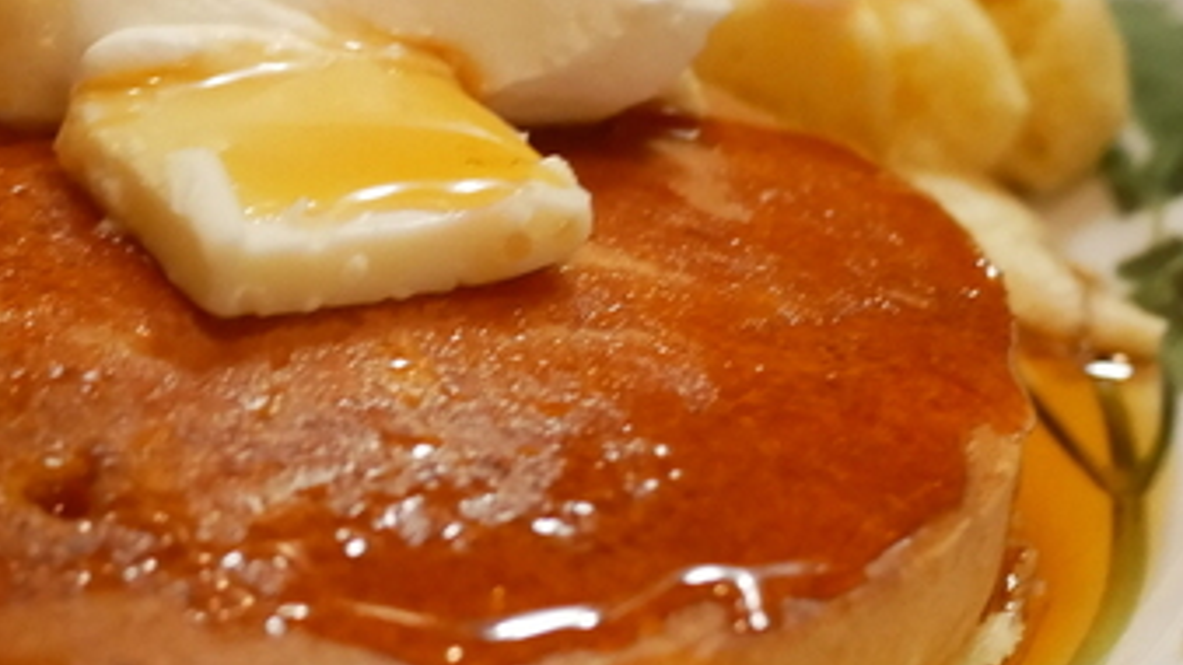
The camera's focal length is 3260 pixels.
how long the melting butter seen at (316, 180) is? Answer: close to 42 millimeters
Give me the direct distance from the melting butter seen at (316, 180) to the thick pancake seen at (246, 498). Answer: About 29 millimeters apart.
